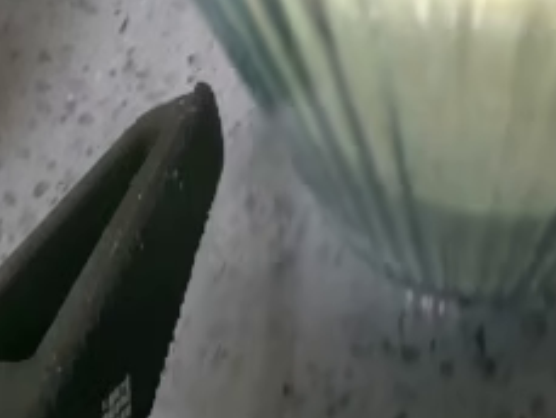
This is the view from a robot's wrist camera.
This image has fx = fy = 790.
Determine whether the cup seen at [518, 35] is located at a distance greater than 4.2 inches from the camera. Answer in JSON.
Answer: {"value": false}
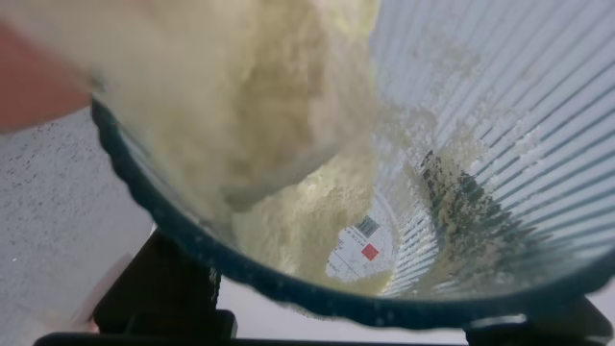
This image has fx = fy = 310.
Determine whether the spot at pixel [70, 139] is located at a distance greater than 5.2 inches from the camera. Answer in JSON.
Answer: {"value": true}
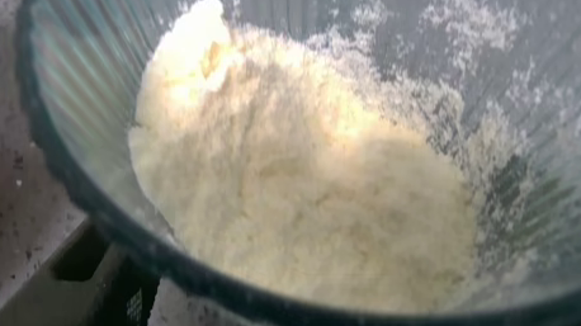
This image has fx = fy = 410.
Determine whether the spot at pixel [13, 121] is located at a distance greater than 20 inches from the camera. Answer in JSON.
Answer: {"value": false}
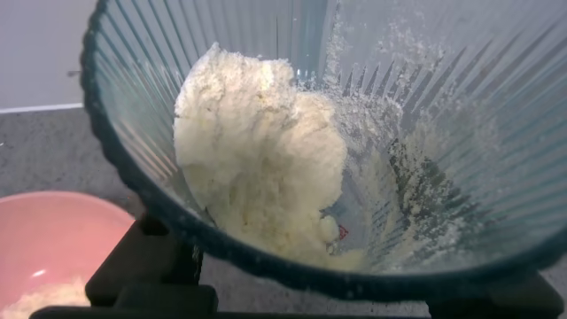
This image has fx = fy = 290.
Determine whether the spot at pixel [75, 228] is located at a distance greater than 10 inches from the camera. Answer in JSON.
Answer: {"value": false}
